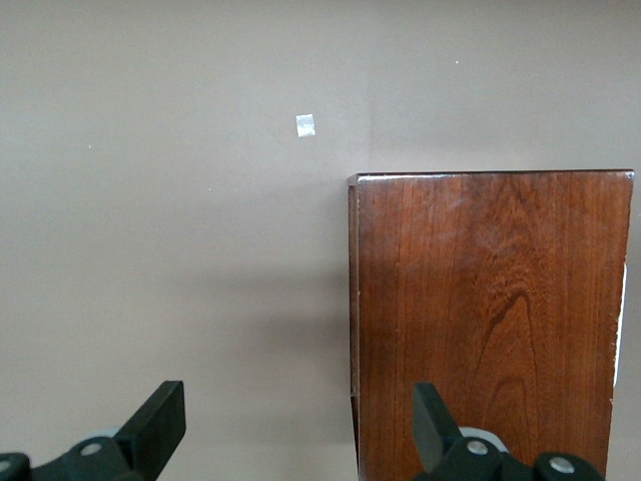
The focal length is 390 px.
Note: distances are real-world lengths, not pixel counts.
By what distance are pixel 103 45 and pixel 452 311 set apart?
0.576m

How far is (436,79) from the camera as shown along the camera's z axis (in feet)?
1.781

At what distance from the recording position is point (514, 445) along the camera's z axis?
0.397 metres

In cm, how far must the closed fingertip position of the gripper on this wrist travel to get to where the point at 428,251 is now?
23.7

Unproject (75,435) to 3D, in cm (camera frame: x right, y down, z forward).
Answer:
(-40.2, 30.9, 62.3)

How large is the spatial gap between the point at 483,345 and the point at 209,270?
0.391 metres

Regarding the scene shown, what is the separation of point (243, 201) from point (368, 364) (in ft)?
1.000

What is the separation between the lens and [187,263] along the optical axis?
58.2 cm

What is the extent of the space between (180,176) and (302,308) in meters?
0.265

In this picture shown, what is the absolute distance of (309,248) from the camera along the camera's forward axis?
57.8cm

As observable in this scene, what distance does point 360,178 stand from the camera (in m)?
0.358

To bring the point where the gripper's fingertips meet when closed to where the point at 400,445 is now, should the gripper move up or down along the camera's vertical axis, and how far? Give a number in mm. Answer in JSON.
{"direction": "down", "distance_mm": 143}

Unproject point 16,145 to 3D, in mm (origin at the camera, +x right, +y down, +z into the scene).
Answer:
(-446, -144, 559)

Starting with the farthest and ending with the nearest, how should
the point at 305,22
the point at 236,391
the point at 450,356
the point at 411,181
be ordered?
the point at 236,391 → the point at 305,22 → the point at 450,356 → the point at 411,181

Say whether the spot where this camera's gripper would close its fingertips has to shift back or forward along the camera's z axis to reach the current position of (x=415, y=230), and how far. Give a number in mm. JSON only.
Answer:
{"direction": "forward", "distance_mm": 200}

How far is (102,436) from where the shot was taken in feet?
0.389

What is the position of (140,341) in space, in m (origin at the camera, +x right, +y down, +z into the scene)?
(-0.284, 0.150, 0.600)

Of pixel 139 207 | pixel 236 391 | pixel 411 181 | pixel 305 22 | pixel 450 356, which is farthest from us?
pixel 236 391

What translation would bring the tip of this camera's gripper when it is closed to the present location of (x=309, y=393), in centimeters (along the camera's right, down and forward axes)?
(-1.1, 17.2, 44.6)

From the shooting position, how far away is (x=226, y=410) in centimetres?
61.5

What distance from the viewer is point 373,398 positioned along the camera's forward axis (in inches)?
15.28

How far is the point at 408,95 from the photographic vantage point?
546mm

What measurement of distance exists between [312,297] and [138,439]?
475 millimetres

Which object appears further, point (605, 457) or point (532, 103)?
point (532, 103)

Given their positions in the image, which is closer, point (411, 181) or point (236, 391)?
point (411, 181)

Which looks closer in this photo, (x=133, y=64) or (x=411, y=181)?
(x=411, y=181)

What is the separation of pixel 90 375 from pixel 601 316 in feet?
2.278
